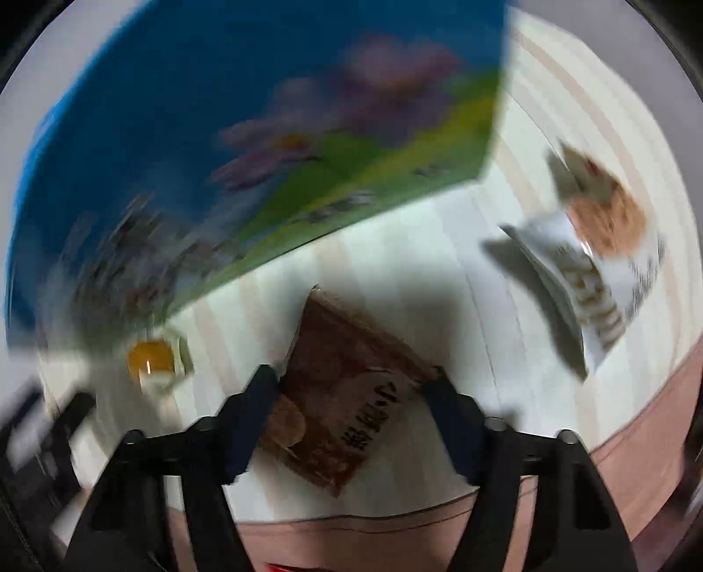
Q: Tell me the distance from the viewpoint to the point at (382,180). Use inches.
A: ~3.8 inches
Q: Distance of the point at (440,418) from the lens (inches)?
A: ~3.2 inches
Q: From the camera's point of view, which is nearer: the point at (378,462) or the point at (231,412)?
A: the point at (231,412)
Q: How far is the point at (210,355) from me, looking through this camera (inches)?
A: ~5.3 inches
